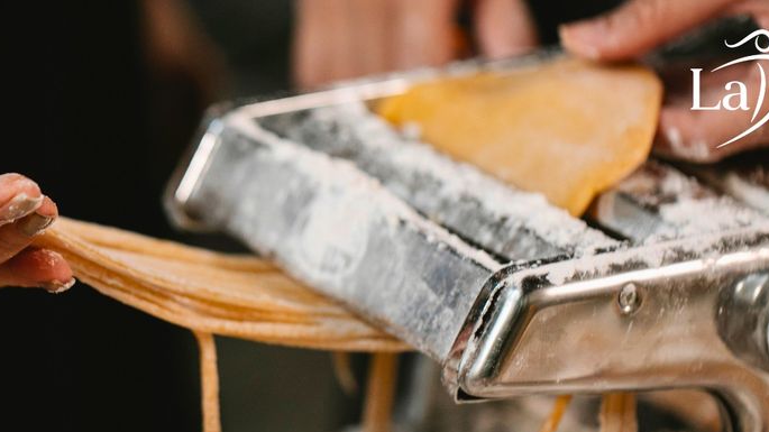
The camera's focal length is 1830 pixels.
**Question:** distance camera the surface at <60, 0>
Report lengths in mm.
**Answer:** 952 mm

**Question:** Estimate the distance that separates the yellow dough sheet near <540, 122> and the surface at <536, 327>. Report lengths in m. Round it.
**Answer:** 0.15 m

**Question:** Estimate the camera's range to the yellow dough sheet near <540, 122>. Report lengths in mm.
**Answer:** 763 mm

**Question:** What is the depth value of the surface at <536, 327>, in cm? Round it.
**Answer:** 64 cm

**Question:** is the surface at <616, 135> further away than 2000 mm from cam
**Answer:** Nope

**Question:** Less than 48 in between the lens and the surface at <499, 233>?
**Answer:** Yep

